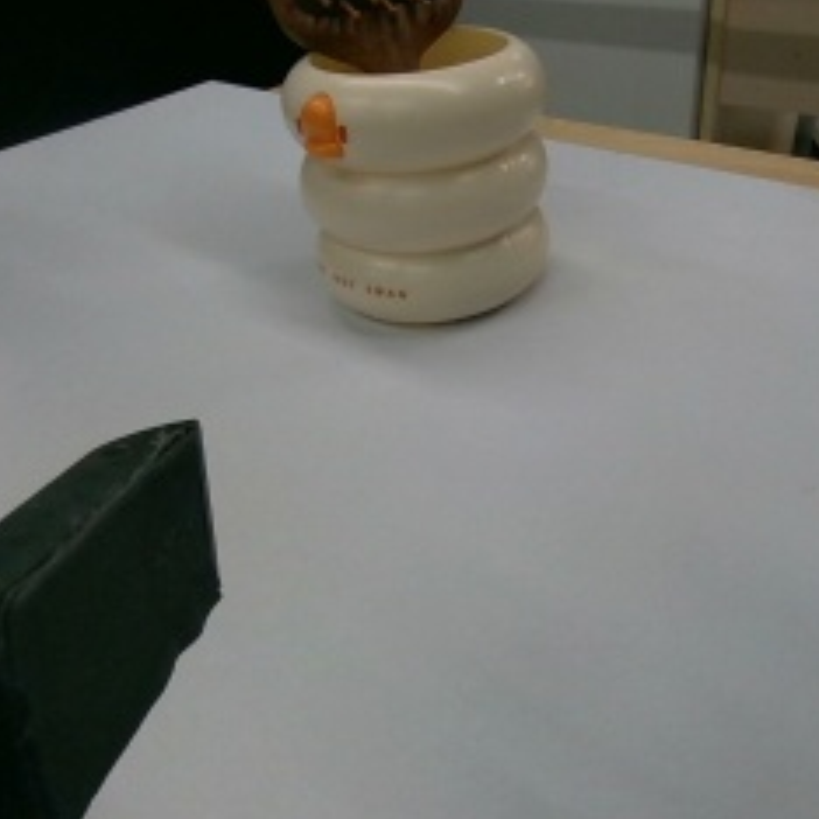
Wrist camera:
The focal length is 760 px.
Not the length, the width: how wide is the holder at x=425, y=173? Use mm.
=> 97 mm
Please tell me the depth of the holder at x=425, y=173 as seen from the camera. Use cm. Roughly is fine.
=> 28 cm
